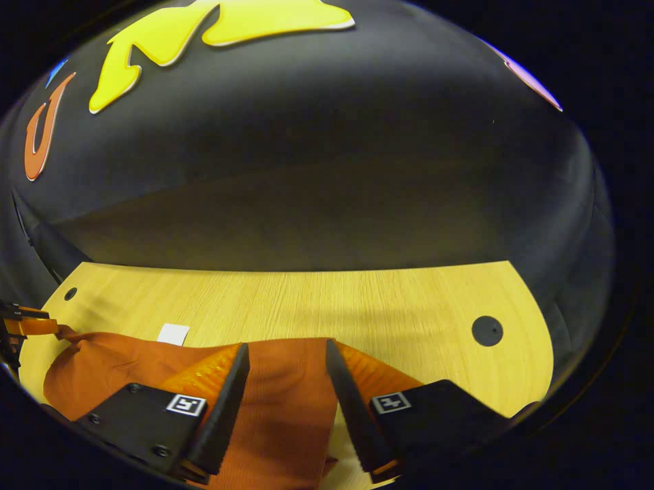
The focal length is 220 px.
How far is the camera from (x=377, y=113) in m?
0.185

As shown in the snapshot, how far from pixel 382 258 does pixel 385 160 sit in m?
0.163

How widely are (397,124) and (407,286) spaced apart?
235 millimetres

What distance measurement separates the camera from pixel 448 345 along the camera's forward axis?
0.663 ft

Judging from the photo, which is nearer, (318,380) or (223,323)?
(318,380)

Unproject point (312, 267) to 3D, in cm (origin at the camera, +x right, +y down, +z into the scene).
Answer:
(-2.2, 3.8, 33.1)

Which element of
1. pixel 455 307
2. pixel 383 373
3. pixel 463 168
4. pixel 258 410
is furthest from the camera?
pixel 455 307

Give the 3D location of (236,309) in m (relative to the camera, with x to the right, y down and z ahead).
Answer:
(-0.119, 0.099, 0.264)

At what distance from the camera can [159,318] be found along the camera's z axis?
0.762 feet

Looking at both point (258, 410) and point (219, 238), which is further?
point (219, 238)

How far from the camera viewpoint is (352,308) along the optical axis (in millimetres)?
266

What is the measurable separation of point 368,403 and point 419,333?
0.604 ft

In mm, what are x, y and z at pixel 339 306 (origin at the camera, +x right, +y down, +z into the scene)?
(18, 89, 270)

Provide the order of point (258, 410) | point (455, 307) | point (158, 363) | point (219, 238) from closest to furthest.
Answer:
point (258, 410) → point (158, 363) → point (455, 307) → point (219, 238)

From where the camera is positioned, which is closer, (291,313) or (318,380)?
(318,380)

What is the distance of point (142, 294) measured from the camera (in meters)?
0.272

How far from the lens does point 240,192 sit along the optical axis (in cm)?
24.2

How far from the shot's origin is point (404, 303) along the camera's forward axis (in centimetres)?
26.8

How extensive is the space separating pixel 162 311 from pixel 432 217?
41.8 cm

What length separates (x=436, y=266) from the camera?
1.103ft

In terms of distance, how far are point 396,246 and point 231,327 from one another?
0.255m

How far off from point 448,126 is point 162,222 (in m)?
0.419

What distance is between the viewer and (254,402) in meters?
0.149
